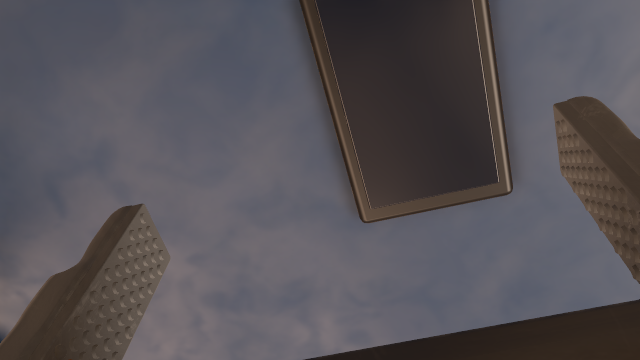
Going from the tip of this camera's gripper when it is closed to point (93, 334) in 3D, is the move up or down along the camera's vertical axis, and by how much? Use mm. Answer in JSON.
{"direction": "down", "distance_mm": 32}

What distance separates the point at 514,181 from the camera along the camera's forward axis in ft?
0.91

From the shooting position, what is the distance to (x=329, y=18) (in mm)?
234

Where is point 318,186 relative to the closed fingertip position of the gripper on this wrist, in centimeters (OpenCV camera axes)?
(-0.7, 0.1, 12.7)

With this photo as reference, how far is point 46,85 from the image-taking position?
0.26 meters

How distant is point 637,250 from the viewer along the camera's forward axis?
0.10 m

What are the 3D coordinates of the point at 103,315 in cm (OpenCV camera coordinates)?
(-4.9, 3.1, 13.0)

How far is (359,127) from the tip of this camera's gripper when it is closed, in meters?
0.10

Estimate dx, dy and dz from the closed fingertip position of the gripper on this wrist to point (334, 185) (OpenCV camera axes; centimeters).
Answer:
(0.0, 0.1, 12.6)

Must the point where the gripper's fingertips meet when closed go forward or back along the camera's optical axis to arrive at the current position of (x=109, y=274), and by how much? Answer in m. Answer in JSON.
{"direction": "back", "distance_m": 0.020}

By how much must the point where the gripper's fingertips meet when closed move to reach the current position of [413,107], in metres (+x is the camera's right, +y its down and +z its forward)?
(0.034, -0.034, 0.095)

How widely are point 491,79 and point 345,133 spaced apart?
6.7 cm

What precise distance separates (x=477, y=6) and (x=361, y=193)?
0.10 meters

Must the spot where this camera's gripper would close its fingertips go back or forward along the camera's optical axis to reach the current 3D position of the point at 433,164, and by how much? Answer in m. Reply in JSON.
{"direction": "forward", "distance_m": 0.107}

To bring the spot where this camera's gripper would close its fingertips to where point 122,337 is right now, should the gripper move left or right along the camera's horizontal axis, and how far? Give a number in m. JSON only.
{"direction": "left", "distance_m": 0.053}

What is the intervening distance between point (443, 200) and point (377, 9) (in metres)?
0.10

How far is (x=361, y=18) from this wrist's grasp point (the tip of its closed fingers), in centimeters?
10.4

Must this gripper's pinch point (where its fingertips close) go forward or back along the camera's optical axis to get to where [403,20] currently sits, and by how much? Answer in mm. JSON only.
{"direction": "forward", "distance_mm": 77}

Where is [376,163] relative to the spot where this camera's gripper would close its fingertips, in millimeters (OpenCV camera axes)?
(19, -10, 108)

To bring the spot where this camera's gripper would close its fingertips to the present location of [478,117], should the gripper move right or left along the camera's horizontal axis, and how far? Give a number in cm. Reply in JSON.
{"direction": "right", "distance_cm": 6.3}
